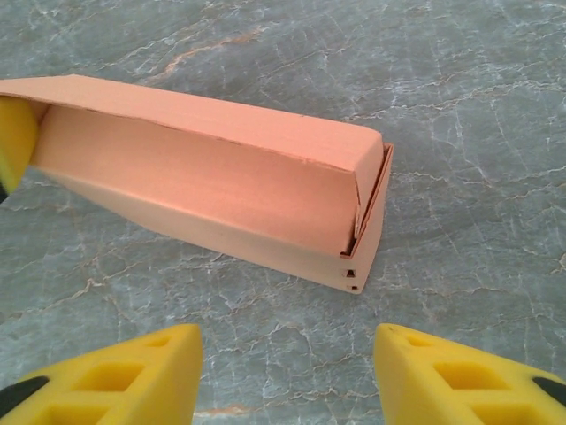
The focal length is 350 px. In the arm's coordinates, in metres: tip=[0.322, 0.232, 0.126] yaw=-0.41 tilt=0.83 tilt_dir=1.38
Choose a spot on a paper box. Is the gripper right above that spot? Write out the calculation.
Paper box: at (276, 189)
Spot straight below the gripper: (331, 337)
Offset right in the image ≈ -0.006 m
Offset up in the image ≈ 0.047 m
Image right, in the arm's axes = (cos(yaw), sin(yaw)) = (cos(-0.41), sin(-0.41)) = (0.917, -0.399)
Image up, in the arm's axes = (-sin(yaw), cos(yaw)) = (0.399, 0.917)
Move = offset right · image right + offset up · image up = -0.006 · (0.917, -0.399) + 0.047 · (0.399, 0.917) = (0.013, 0.045) m
New position = tip + move = (0.322, 0.232) + (0.013, 0.045) = (0.335, 0.277) m
Distance to move = √(0.013² + 0.045²) = 0.047 m
Lined up (within 0.02 m)? 0.047 ≥ 0.02, so no
